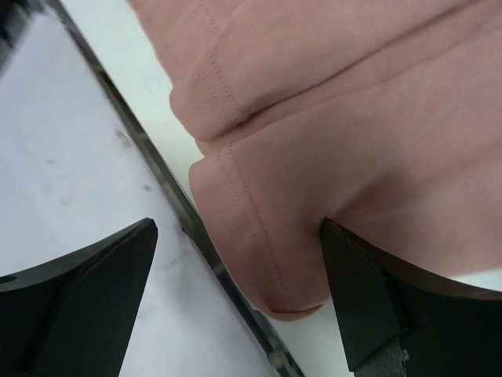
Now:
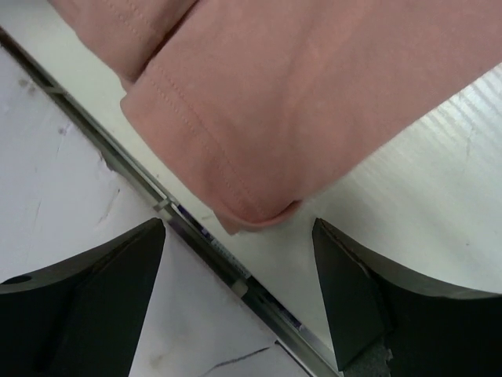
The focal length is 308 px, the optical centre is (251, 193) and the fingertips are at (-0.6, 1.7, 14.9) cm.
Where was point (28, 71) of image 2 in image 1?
[125, 122]
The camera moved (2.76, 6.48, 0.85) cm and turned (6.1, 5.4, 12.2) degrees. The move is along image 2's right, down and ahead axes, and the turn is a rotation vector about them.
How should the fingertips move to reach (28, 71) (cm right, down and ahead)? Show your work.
In image 1: (125, 122)
Lens distortion: small
Corrected for the turn = (125, 122) rotated by (-6.1, -5.4, -12.2) degrees = (83, 185)
Shift in y = 185 − 71 = 114 px
Pixels from centre = 185 − 193 = -8 px
Depth = (focal length × move down − pixels from centre × move ahead) ÷ shift = (308 × 6.48 − (-8) × 0.85) ÷ 114 = (1995.84 − (-6.8)) ÷ 114 = 2002.64 ÷ 114 = 17.6 cm
Right of the camera ≈ -12.9 cm
Down from the camera ≈ -7.0 cm
From the fingertips = (right, down, depth) − fingertips = (-12.9, -7.0, 17.6) − (-0.6, 1.7, 14.9) = (-12.3, -8.7, 2.7) cm
Would closing now pinch that exact spot? no
